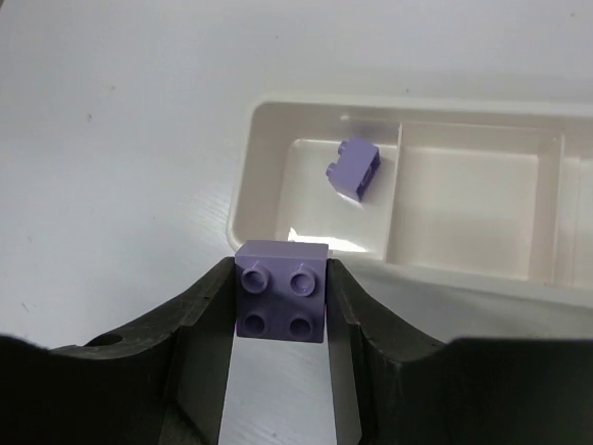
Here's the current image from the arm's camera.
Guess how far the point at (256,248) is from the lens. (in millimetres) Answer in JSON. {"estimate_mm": 142}
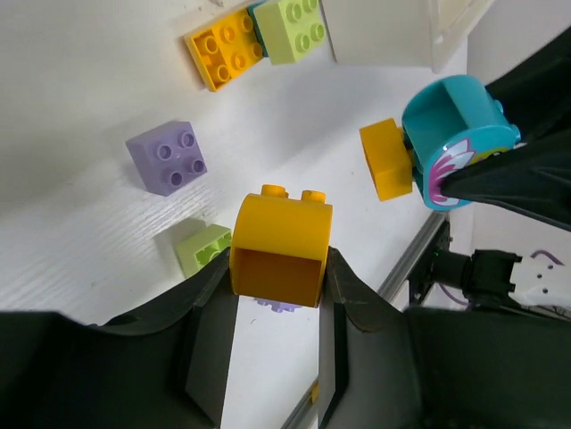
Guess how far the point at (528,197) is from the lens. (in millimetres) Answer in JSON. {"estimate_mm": 167}
